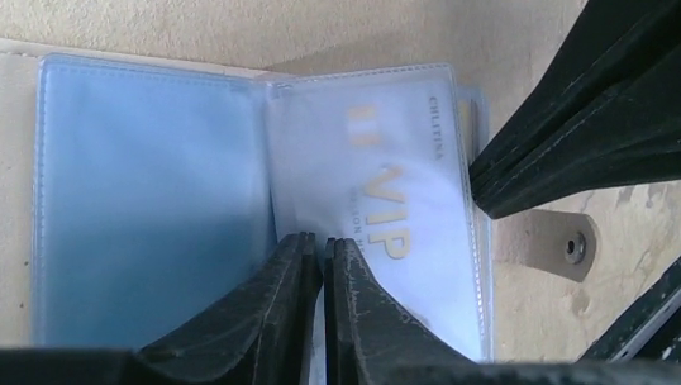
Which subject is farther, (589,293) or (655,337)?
(655,337)

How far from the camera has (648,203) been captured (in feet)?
0.92

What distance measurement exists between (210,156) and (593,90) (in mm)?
96

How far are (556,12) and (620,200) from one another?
3.92 inches

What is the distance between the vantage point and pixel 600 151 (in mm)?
128

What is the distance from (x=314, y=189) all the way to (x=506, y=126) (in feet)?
0.18

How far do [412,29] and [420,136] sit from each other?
50 millimetres

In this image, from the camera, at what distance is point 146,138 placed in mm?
134

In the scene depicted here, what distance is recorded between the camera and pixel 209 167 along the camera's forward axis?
14.3 cm

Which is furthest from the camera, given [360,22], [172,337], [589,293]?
[589,293]

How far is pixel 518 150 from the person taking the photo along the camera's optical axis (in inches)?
5.81

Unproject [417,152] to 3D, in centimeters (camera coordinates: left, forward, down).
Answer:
(-2.2, 15.5, -1.2)

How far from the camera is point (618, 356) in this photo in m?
0.27

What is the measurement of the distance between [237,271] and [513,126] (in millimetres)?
84

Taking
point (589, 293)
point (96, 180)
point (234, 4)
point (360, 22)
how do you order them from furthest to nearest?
point (589, 293) → point (360, 22) → point (234, 4) → point (96, 180)

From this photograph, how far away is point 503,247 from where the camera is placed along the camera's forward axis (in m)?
0.22

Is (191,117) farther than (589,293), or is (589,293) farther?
(589,293)

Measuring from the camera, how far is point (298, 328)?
0.12 metres

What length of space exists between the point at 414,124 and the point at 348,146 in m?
0.02

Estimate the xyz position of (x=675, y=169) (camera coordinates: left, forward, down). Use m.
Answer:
(-0.091, 0.146, -0.006)

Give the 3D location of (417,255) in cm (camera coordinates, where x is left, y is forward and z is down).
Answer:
(-2.2, 15.7, 1.8)

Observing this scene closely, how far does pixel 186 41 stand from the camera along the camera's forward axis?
143 millimetres

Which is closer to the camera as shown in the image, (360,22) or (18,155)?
(18,155)
